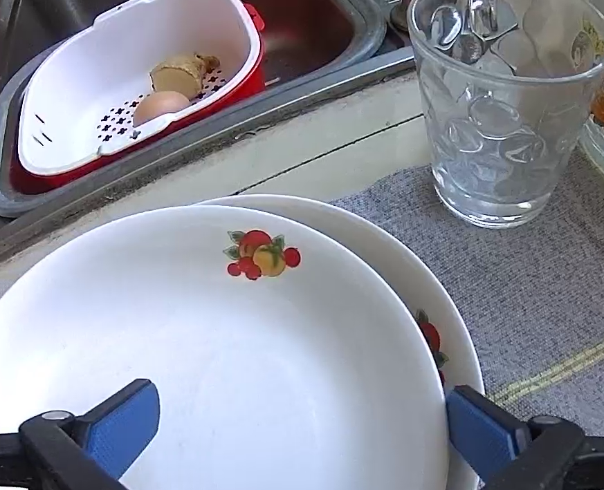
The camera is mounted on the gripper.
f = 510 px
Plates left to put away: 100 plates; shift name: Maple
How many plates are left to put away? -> 100 plates
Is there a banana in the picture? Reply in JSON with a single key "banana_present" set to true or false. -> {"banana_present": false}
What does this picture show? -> A gripper is at a stack of white plates with fruit designs on a kitchen counter, near a clear glass and a sink holding a basket with an egg and what looks like a piece of ginger.
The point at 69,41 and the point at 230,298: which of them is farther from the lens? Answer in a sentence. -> Of the point at 69,41 and the point at 230,298, the more remote from the camera is the point at 69,41.
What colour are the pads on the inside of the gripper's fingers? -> Blue
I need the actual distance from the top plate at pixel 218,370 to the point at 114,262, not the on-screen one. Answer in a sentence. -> The 3D distance between the top plate at pixel 218,370 and the point at 114,262 comes to 4.9 cm.
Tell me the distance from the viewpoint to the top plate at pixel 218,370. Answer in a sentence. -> The picture puts the top plate at pixel 218,370 at a depth of 15.7 cm.
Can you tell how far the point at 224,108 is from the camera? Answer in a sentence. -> Judging by eye, the point at 224,108 is 32.8 cm from the camera.
